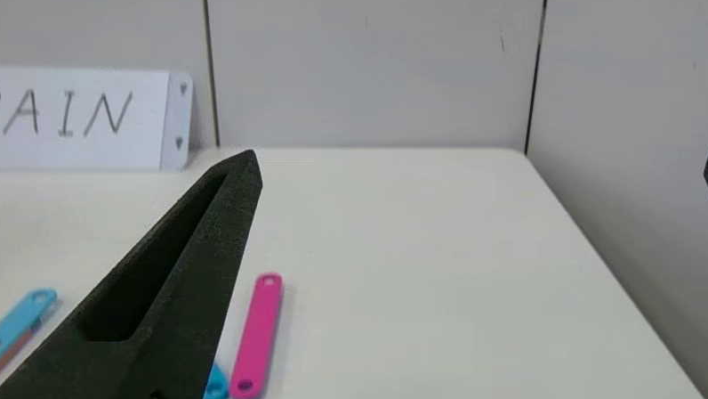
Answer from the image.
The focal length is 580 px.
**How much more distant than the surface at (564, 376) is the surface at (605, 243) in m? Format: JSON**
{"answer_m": 0.245}

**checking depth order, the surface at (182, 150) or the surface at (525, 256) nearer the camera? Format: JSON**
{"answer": "surface at (525, 256)"}

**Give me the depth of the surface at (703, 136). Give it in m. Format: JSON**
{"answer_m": 0.465}

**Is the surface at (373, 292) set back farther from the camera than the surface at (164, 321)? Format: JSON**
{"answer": true}

